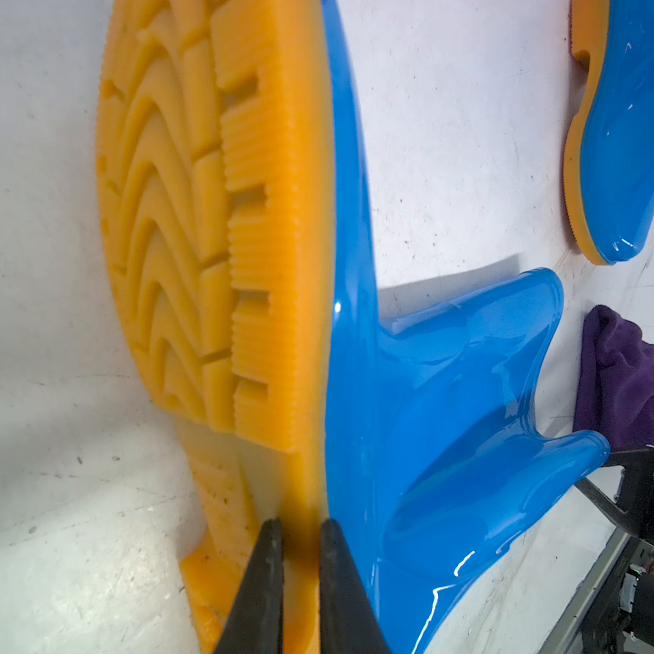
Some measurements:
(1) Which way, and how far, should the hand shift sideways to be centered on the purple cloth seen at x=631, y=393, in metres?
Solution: I'd say 0.303 m to the right.
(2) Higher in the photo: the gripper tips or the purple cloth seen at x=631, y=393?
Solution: The purple cloth seen at x=631, y=393 is higher in the photo.
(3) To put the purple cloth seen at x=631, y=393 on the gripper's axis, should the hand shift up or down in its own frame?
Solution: You'd move down.
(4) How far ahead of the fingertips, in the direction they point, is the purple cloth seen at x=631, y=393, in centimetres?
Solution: Looks like 19.9 cm.
